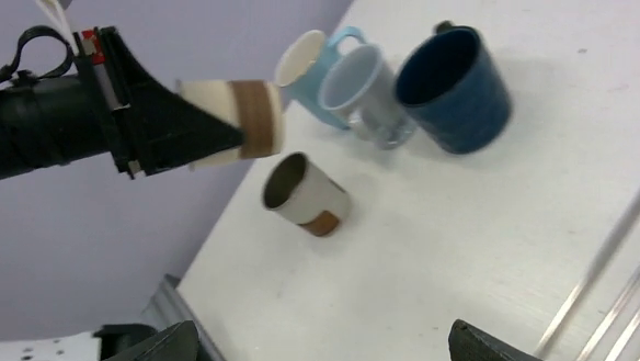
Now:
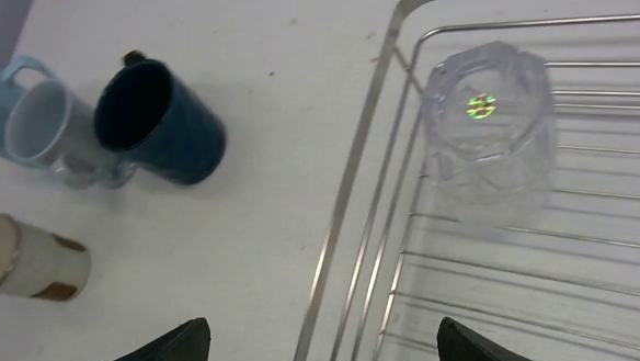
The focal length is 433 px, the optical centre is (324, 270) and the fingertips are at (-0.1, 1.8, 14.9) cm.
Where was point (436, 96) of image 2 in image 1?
out of view
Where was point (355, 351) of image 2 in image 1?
[617, 350]
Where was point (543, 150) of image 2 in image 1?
out of view
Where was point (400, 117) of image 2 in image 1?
out of view
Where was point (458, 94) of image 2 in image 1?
out of view
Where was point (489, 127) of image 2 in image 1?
out of view
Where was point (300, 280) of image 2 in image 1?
[562, 264]
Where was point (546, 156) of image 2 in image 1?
out of view
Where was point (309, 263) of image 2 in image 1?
[576, 249]
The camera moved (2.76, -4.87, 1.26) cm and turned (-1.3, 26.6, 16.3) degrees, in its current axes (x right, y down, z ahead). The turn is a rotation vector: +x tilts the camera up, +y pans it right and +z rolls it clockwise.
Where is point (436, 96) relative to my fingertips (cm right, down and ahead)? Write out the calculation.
In image 1: out of view, so can't triangulate
Estimated depth ~ 22.7 cm
Right of the camera = (x - centre x) * depth / focal length = (436 - 324) * 22.7 / 433 = 5.9 cm
Down from the camera = (y - centre y) * depth / focal length = (96 - 270) * 22.7 / 433 = -9.1 cm
From the fingertips = (right, down, depth) - fingertips = (5.9, -9.1, 22.7) - (-0.1, 1.8, 14.9) = (6.0, -10.9, 7.8) cm
Would the fingertips close on that exact spot? no
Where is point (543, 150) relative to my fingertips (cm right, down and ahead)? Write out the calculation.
In image 1: out of view, so can't triangulate
Estimated depth ~ 22.5 cm
Right of the camera = (x - centre x) * depth / focal length = (543 - 324) * 22.5 / 433 = 11.4 cm
Down from the camera = (y - centre y) * depth / focal length = (150 - 270) * 22.5 / 433 = -6.2 cm
From the fingertips = (right, down, depth) - fingertips = (11.4, -6.2, 22.5) - (-0.1, 1.8, 14.9) = (11.5, -8.0, 7.6) cm
Would the fingertips close on that exact spot? no
